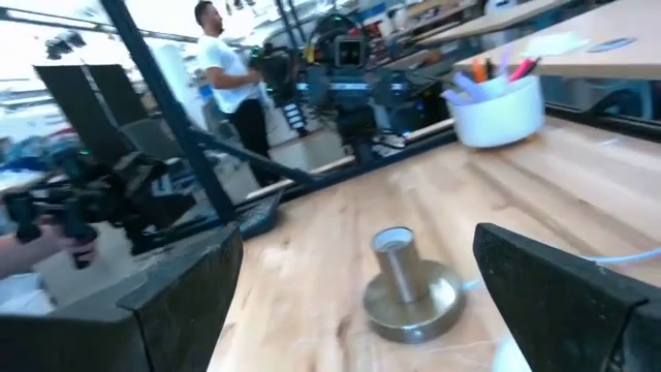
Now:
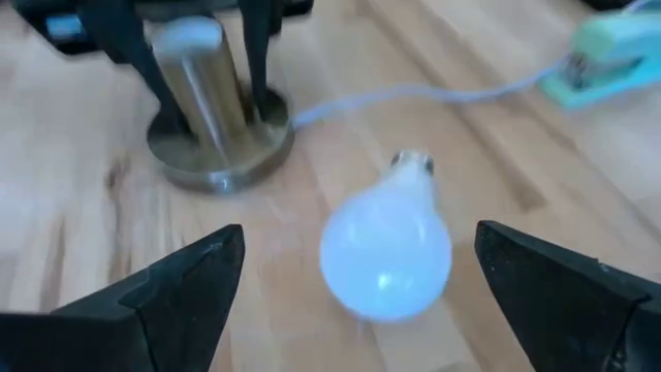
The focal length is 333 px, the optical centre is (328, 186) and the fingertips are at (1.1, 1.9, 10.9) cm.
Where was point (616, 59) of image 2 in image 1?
out of view
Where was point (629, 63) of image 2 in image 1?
out of view
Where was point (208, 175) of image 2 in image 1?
[404, 326]
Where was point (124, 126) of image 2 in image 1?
[347, 296]
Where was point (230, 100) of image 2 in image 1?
[418, 275]
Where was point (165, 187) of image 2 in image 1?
[374, 336]
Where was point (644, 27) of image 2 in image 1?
out of view
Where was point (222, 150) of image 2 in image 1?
[413, 309]
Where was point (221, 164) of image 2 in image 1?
[413, 319]
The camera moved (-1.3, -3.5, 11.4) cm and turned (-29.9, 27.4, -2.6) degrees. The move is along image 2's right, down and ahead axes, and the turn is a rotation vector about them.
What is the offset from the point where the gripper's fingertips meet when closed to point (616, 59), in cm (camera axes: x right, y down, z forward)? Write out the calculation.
Match in image 1: out of view, so can't triangulate
Depth ≈ 22.5 cm
Right of the camera ≈ 19.7 cm
Down from the camera ≈ -8.7 cm
From the fingertips = (right, down, depth) - fingertips = (19.7, -8.7, 22.5) - (1.1, 1.9, 10.9) = (18.6, -10.6, 11.6) cm
Between the fingers? no
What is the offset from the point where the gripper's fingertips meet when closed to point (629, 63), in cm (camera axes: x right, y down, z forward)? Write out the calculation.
Match in image 1: out of view, so can't triangulate
Depth ≈ 24.0 cm
Right of the camera ≈ 22.0 cm
Down from the camera ≈ -9.0 cm
From the fingertips = (right, down, depth) - fingertips = (22.0, -9.0, 24.0) - (1.1, 1.9, 10.9) = (20.9, -10.9, 13.1) cm
Between the fingers? no
